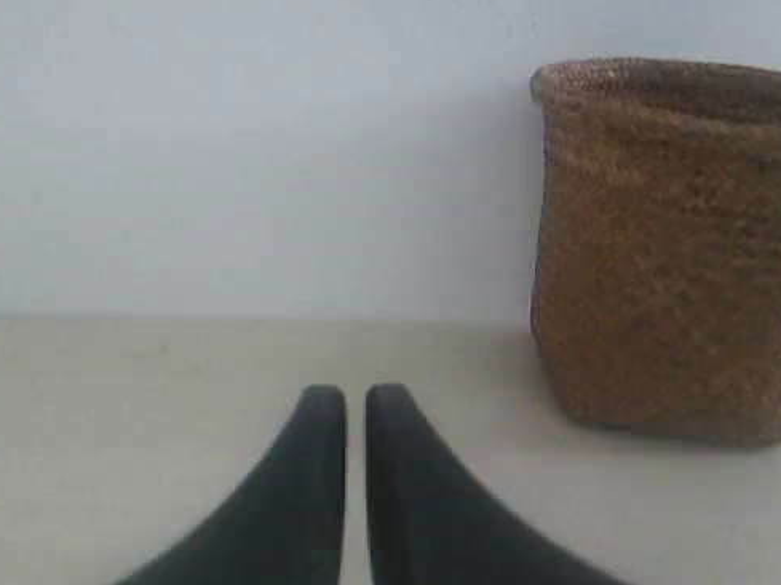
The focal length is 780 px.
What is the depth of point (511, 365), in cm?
65.2
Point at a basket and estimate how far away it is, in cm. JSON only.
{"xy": [690, 246], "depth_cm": 48.8}
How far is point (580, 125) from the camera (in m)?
0.517
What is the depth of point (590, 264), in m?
0.541
